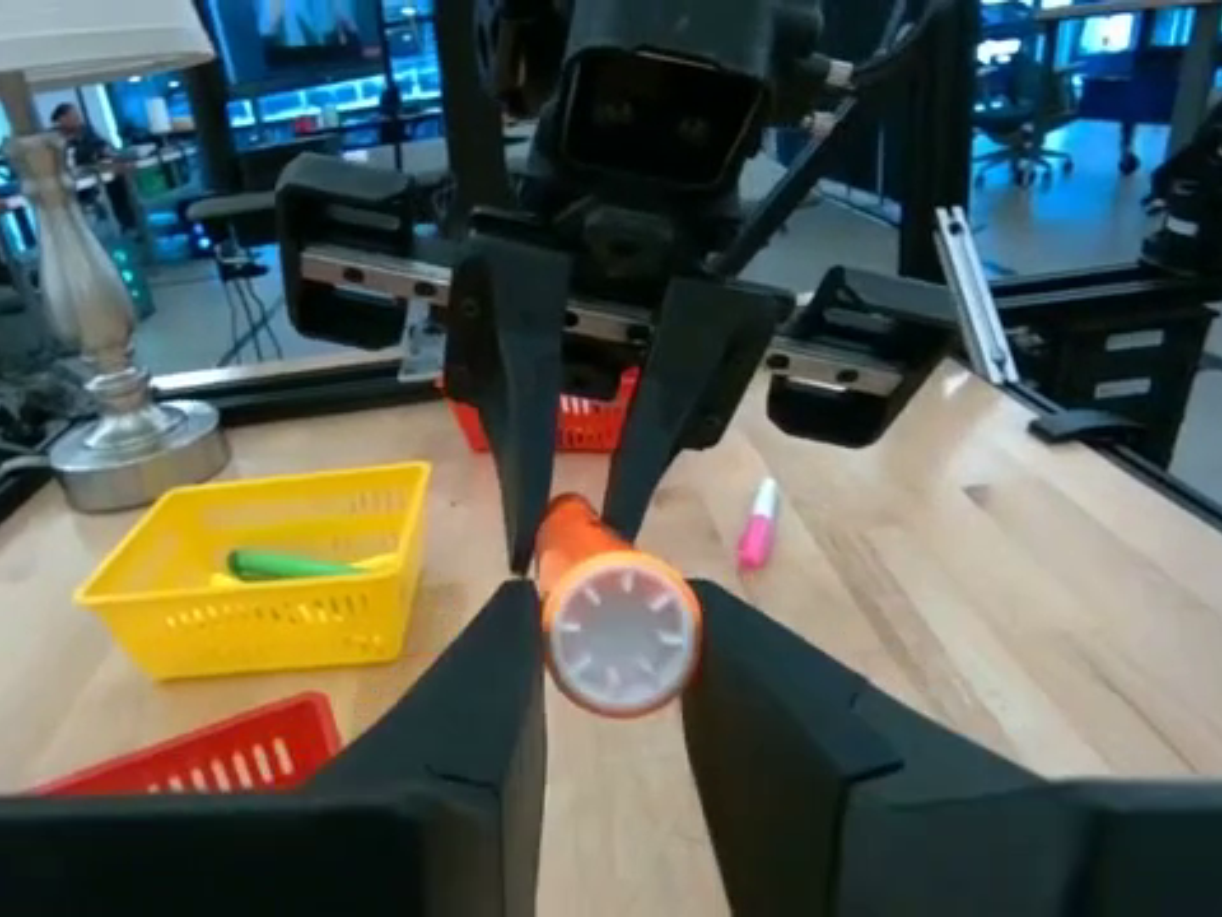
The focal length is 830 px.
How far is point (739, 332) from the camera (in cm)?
20.9
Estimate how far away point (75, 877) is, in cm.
3.6
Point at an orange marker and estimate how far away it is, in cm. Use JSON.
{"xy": [617, 599], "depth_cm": 9.0}
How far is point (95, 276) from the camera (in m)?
0.572
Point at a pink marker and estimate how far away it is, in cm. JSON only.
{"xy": [754, 551], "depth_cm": 43.1}
